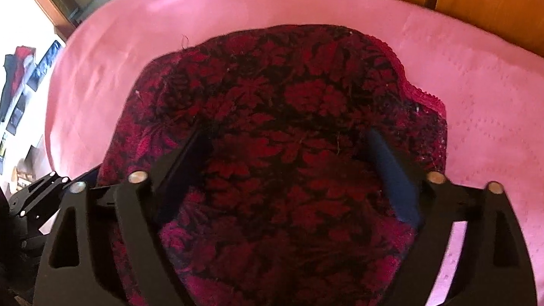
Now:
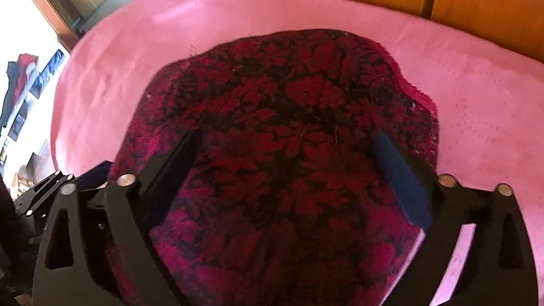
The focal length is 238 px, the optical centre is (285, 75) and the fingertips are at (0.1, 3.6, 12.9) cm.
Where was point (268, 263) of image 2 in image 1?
[261, 276]
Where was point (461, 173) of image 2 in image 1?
[464, 174]
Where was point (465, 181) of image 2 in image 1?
[468, 181]
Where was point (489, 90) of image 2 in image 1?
[496, 85]
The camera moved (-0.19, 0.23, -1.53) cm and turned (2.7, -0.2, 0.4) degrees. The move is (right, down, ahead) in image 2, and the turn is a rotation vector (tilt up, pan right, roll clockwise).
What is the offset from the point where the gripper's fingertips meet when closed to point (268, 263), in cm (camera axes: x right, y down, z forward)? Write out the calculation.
In image 1: (261, 276)
Lens distortion: too large to triangulate
Depth ≈ 8.9 cm
Right of the camera ≈ -0.8 cm
Down from the camera ≈ 9.2 cm
From the fingertips = (right, down, depth) - fingertips = (-0.8, 9.2, 8.9) - (0.1, 3.6, 12.9) = (-0.9, 5.6, -4.0) cm
Between the fingers? no
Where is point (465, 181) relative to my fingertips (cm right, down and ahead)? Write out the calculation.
In image 1: (468, 181)
Lens distortion: too large to triangulate
Depth ≈ 15.6 cm
Right of the camera ≈ 16.6 cm
Down from the camera ≈ 9.8 cm
From the fingertips = (right, down, depth) - fingertips = (16.6, 9.8, 15.6) - (0.1, 3.6, 12.9) = (16.5, 6.2, 2.7) cm
Between the fingers? no
